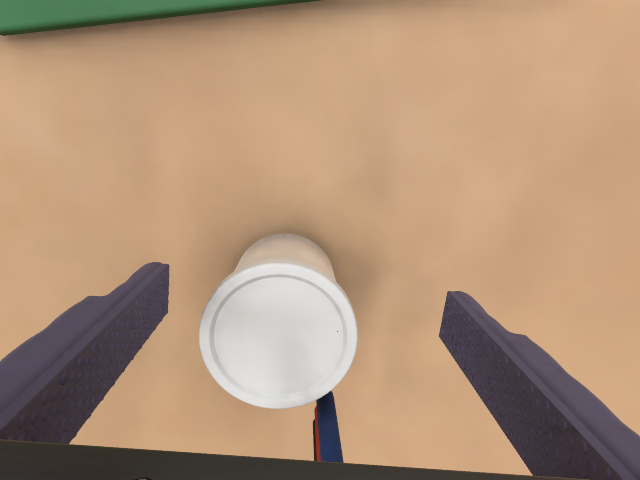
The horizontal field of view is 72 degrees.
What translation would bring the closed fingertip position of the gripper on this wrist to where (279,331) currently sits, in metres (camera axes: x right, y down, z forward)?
(-0.014, 0.014, -0.001)

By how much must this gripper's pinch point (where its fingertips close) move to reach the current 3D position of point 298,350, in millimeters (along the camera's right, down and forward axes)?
(-5, 24, 2)

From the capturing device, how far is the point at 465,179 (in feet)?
0.906

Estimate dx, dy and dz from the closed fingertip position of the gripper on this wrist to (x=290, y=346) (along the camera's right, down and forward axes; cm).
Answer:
(-0.9, 2.2, 0.1)

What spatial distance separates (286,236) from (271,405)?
0.328 ft

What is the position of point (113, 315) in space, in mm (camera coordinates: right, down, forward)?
(-67, 24, 142)

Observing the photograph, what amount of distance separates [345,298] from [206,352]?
2.74 inches

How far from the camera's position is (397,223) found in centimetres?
28.1

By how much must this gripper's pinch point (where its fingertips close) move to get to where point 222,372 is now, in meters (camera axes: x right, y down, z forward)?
(-0.041, 0.034, 0.001)

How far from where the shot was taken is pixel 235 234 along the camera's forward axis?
278 mm

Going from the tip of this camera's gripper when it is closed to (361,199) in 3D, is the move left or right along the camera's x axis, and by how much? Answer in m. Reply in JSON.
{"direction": "right", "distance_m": 0.031}

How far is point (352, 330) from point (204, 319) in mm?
68

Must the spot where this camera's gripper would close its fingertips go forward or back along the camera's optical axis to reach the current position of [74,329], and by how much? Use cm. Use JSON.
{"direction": "back", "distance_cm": 7.8}

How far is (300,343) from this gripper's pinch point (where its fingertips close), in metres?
0.020

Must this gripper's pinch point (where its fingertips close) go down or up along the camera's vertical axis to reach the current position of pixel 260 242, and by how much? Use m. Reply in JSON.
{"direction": "up", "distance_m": 0.027}

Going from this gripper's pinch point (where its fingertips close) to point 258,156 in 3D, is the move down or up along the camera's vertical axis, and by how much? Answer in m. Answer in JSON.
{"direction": "up", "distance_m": 0.080}

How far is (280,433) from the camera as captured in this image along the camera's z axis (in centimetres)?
31.4

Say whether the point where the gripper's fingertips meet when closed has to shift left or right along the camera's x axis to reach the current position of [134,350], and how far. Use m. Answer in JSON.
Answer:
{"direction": "left", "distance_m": 0.064}

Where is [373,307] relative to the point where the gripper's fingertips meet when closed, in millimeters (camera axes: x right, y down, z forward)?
(41, 16, 88)

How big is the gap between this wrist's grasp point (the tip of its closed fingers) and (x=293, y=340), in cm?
2.0
